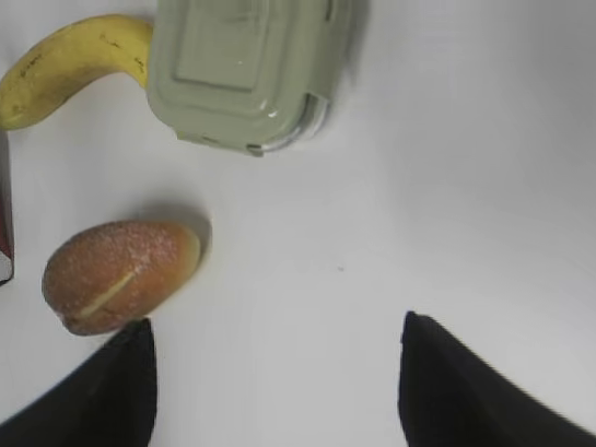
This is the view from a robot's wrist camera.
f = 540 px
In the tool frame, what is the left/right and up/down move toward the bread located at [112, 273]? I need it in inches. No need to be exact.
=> Left 4 inches / down 3 inches.
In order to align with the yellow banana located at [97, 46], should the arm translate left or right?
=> Left.
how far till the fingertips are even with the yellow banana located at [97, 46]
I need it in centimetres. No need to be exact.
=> ~27 centimetres.
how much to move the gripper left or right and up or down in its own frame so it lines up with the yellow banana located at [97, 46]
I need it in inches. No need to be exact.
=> Left 4 inches / up 2 inches.
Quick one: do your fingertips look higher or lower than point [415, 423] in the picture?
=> Higher.
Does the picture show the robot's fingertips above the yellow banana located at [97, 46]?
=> No.
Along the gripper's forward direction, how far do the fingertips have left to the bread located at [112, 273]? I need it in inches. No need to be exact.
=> ~7 inches.
